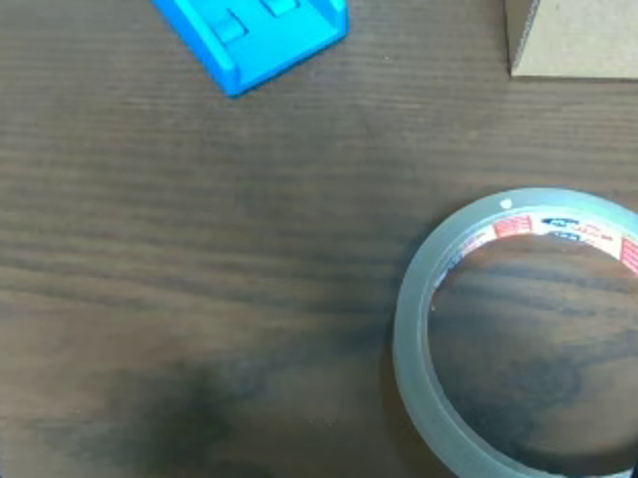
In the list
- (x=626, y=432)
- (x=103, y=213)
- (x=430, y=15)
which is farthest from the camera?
(x=430, y=15)

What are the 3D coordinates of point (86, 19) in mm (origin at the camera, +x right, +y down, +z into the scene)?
(-91, -86, 258)

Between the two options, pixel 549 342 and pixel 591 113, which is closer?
pixel 549 342

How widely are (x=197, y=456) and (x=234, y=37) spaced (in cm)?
14.5

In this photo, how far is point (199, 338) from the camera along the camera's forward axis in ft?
0.649

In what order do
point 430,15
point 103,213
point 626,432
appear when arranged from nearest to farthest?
point 626,432
point 103,213
point 430,15

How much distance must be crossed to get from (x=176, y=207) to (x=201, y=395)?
0.064m

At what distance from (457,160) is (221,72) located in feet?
0.280

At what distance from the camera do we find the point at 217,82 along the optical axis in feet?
0.790

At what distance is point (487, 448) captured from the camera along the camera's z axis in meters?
0.172

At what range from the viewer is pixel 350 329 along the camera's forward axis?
7.78 inches

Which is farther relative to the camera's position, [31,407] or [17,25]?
[17,25]

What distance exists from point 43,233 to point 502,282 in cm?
14.7

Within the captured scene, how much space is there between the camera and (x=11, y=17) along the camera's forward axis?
0.854 feet

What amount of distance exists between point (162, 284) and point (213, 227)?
25 mm

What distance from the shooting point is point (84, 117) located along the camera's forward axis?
23.7 cm

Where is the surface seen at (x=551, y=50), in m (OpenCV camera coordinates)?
(0.077, -0.063, 0.224)

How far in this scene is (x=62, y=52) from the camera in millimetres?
251

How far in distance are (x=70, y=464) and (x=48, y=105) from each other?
0.129m

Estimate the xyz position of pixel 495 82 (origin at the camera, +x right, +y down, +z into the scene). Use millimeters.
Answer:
(62, -55, 237)

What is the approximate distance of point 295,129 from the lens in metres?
0.231

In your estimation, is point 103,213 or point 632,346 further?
point 103,213

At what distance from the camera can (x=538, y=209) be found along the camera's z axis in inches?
7.95
